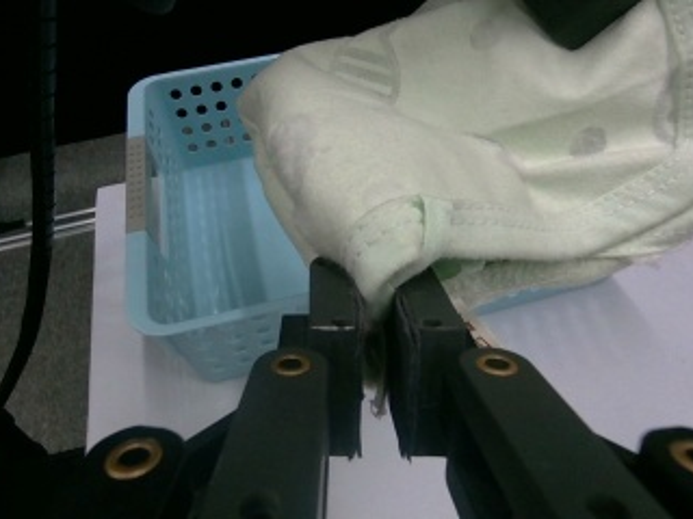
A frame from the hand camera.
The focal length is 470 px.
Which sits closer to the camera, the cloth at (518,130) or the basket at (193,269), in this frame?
The cloth.
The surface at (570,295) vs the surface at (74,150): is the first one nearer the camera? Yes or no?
Yes.
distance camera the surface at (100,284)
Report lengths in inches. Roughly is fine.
Approx. 13in.
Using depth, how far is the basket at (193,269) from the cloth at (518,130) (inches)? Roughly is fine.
Approx. 10in.
